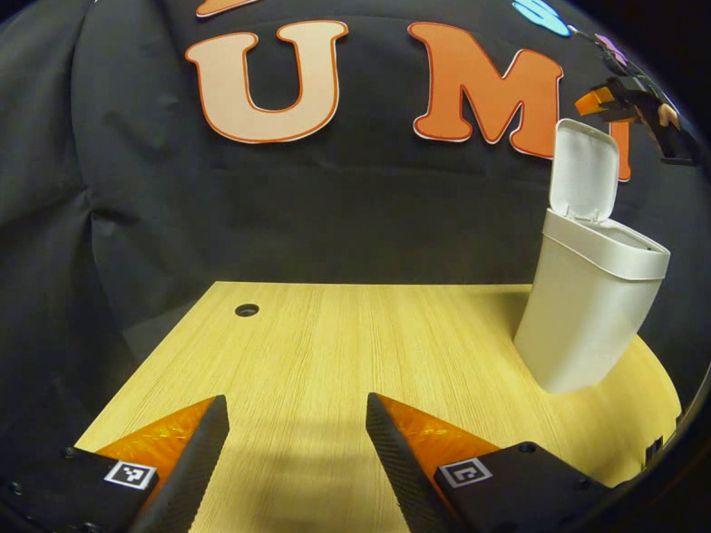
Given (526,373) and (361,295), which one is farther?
(361,295)

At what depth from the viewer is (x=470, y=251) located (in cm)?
59.3

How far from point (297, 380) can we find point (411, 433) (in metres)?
0.287

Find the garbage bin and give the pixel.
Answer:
(583,306)

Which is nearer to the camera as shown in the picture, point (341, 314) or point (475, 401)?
point (475, 401)

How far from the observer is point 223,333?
0.443 meters

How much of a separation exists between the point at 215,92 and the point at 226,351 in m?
0.514

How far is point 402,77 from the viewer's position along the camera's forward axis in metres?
0.400

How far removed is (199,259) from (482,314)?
1.989ft

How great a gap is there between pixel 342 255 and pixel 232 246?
0.751 feet

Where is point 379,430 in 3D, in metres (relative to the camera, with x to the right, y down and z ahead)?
(0.016, 0.088, 0.119)

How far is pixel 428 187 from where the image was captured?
0.516 m

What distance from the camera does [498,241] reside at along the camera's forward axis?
1.900 ft

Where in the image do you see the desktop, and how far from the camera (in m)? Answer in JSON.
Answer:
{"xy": [335, 352], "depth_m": 0.415}

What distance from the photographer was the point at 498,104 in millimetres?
419

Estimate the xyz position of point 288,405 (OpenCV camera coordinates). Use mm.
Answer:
(-74, 192, 308)

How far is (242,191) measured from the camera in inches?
19.78

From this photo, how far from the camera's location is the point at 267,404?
1.005 ft

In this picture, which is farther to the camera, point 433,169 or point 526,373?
point 433,169
